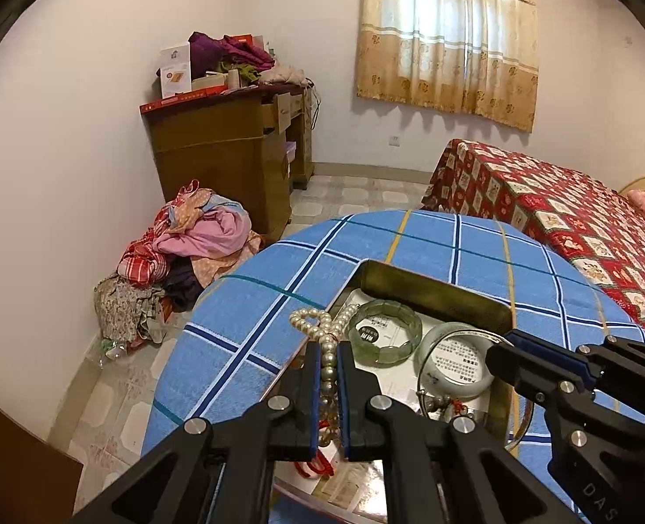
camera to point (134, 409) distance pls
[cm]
Somewhere near 67.0 cm.
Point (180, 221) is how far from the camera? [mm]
About 944 mm from the camera.
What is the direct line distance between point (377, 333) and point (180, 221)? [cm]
Close to 96.0 cm.
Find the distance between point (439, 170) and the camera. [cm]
Around 131.6 cm.
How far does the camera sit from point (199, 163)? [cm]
Approximately 107.2 cm.
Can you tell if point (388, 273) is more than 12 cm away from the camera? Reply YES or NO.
YES
